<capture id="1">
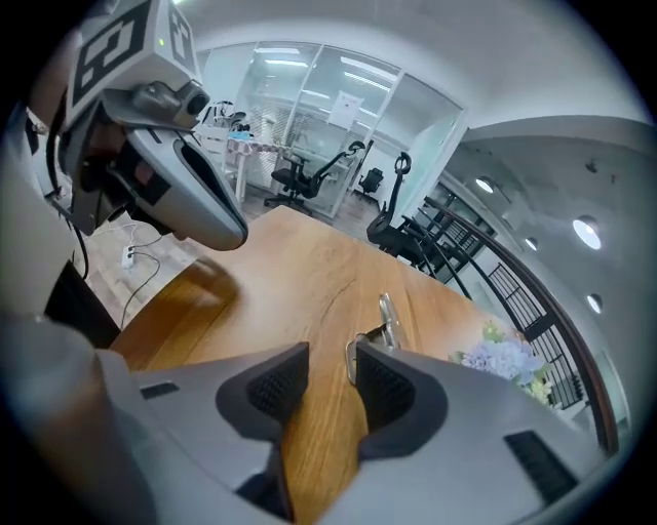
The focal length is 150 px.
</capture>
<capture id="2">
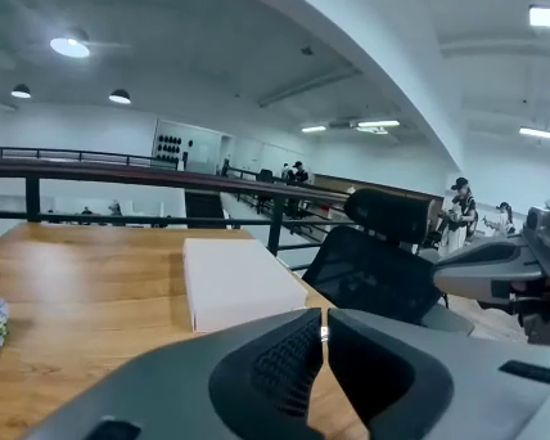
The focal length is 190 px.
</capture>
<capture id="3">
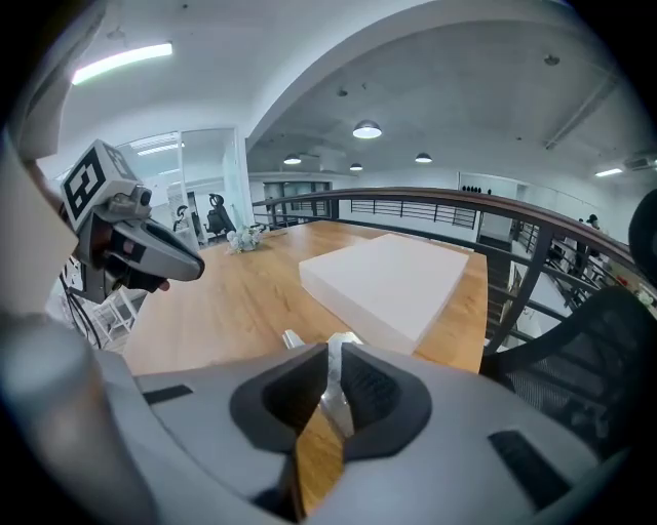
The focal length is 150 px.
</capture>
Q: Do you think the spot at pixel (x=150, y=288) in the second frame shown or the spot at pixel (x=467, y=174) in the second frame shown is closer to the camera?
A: The spot at pixel (x=150, y=288) in the second frame shown.
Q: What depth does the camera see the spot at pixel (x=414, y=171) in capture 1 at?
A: 7.0 ft.
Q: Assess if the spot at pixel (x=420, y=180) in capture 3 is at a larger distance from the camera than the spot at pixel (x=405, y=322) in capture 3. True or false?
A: True.
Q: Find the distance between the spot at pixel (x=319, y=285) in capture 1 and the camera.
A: 0.6 ft.
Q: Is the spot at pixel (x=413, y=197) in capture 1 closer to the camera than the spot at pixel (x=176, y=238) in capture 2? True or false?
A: False.
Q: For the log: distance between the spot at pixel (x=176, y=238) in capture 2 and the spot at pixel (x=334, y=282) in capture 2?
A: 2.0 ft.
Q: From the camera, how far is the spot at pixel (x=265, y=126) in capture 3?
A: 5.7 ft.
